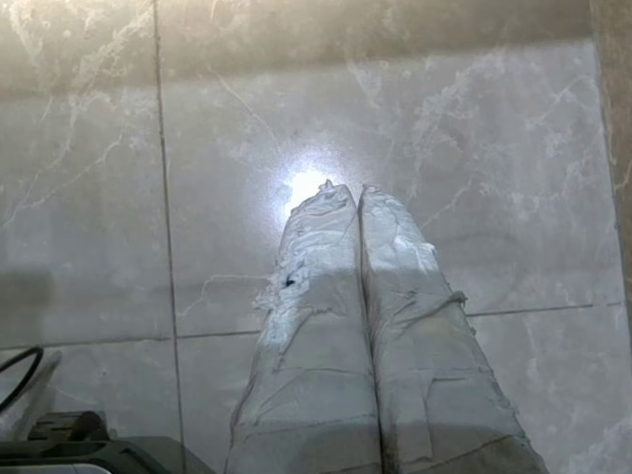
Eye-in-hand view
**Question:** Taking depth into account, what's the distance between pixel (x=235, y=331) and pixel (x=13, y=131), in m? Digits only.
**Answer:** 0.380

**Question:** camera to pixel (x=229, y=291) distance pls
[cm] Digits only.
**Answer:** 72.7

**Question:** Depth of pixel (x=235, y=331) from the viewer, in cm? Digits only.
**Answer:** 72.5

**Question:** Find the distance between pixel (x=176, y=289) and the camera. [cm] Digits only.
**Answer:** 73.1

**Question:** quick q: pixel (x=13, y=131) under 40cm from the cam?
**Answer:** nope

